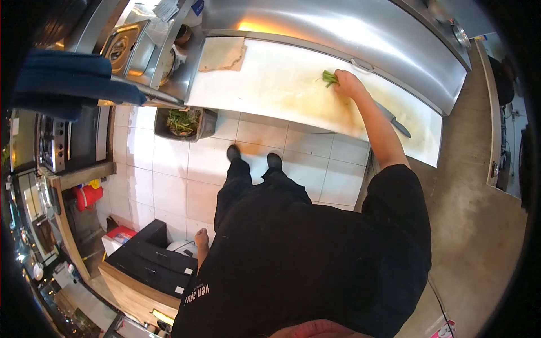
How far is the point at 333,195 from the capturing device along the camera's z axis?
1456 mm

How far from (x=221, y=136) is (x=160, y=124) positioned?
50.8 cm

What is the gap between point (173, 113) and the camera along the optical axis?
0.935 m

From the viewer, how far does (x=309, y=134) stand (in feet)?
4.323

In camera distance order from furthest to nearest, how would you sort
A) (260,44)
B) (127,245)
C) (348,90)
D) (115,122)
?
1. (115,122)
2. (127,245)
3. (260,44)
4. (348,90)

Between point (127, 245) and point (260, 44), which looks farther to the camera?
point (127, 245)

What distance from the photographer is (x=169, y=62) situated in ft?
1.630

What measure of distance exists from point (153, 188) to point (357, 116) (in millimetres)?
1668

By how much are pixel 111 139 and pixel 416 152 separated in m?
2.407

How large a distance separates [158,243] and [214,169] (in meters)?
0.819

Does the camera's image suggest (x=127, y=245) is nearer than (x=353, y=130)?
No

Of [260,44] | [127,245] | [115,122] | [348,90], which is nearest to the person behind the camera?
[348,90]

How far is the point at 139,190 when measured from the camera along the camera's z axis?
1373 mm

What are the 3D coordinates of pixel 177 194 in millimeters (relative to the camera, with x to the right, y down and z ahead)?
(-797, 232, 1398)

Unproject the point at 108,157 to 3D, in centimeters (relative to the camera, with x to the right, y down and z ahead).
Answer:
(-172.4, -12.1, 129.2)

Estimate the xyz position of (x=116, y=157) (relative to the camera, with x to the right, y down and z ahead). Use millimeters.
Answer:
(-1563, -118, 1294)

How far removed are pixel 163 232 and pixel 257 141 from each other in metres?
1.199

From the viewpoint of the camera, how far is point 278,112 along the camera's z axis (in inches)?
21.04

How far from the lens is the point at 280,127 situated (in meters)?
1.299

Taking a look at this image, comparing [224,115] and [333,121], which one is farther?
[224,115]

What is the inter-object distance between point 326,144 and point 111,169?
6.834 feet

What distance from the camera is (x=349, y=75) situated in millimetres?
434

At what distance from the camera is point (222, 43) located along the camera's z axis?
0.480 metres
